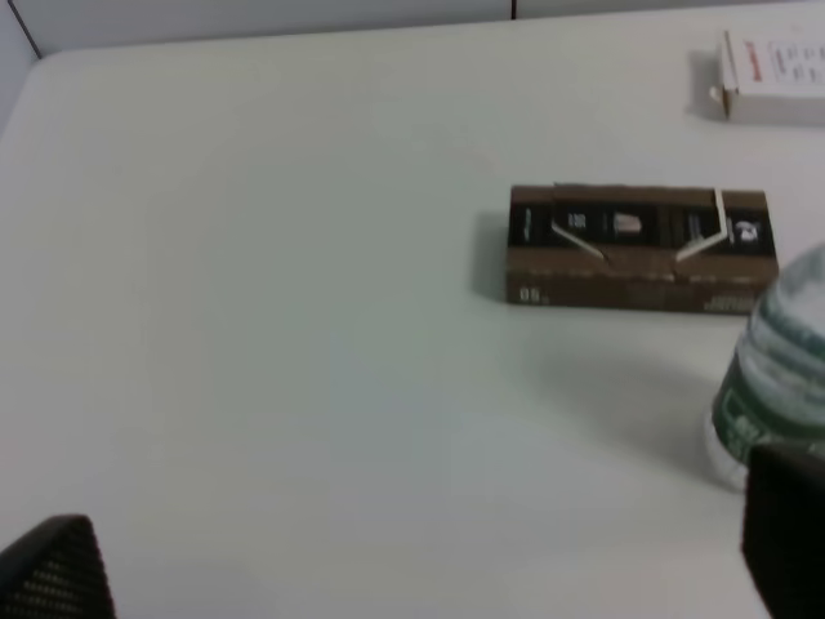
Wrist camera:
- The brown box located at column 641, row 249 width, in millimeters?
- about 77 mm
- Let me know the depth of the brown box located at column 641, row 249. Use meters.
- about 0.45 m
